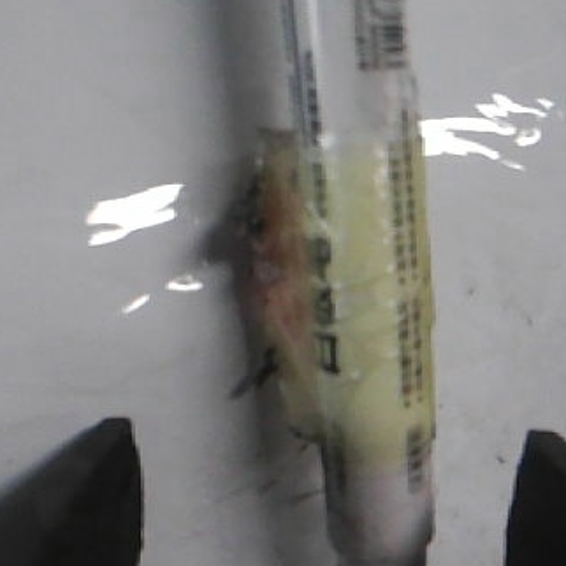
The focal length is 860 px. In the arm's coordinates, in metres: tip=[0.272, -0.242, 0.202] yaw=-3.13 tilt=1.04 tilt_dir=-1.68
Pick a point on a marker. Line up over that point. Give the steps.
Marker: pixel (345, 238)
Going straight down, the gripper lands at: (324, 489)
Gap right in the picture: about -0.004 m
Gap up in the picture: about 0.021 m
Picture right, in the arm's axes = (cos(yaw), sin(yaw)) = (cos(-3.13), sin(-3.13)) = (-1.000, -0.012)
Picture up, in the arm's axes = (-sin(yaw), cos(yaw)) = (0.012, -1.000)
Move = gap right * picture right + gap up * picture up = -0.004 * (-1.000, -0.012) + 0.021 * (0.012, -1.000) = (0.004, -0.021) m
Target = tip + move = (0.272, -0.242) + (0.004, -0.021) = (0.276, -0.263) m
Length of the move = sqrt(0.004^2 + (-0.021)^2) = 0.021 m
Lined up before the move (within 0.02 m)? 0.021 >= 0.02, so no
